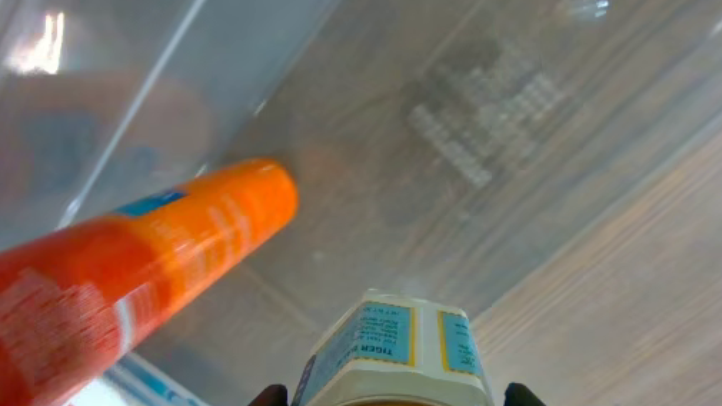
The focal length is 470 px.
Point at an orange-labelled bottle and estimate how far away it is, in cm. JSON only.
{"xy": [52, 306], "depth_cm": 7.3}
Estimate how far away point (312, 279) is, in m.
0.183
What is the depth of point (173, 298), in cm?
10.0
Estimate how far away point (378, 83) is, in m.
0.154
